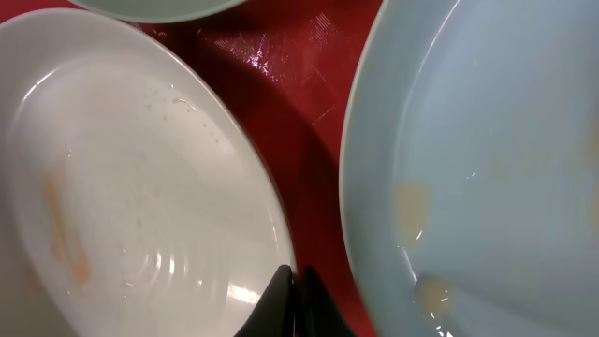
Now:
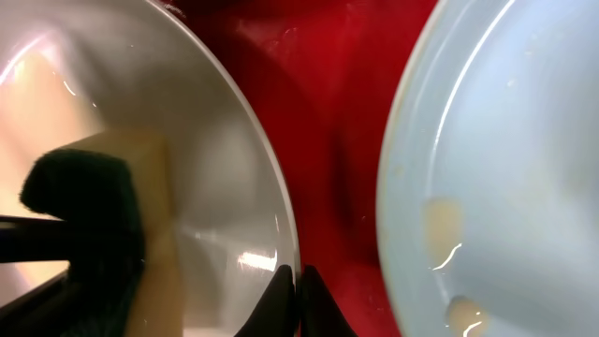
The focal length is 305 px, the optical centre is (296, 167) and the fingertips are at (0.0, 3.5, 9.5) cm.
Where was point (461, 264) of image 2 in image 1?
[428, 241]
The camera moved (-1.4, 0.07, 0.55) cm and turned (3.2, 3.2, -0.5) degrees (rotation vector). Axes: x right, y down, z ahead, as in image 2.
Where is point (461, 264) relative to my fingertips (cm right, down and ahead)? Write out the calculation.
Same point in image 1: (428, 241)
Lens distortion: small
Corrected for the turn = (428, 241) rotated by (-3.2, -3.2, 0.5) degrees = (409, 259)
Disparity in x = 409 - 461 = -52 px
Pixels from centre = 409 - 296 = 113 px
Depth = (focal length * move right - pixels from centre * move ahead) / disparity = (305 * (-1.4) - 113 * 0.55) / (-52) = (-427 - 62.15) / (-52) = -489.15 / (-52) = 9.4 cm
Right of the camera = (x - centre x) * depth / focal length = (461 - 296) * 9.4 / 305 = 5.1 cm
Down from the camera = (y - centre y) * depth / focal length = (264 - 167) * 9.4 / 305 = 3.0 cm
From the fingertips = (right, down, depth) - fingertips = (5.1, 3.0, 9.4) - (0.0, 3.5, 9.5) = (5.1, -0.5, -0.1) cm
Is that point where the fingertips would close? no
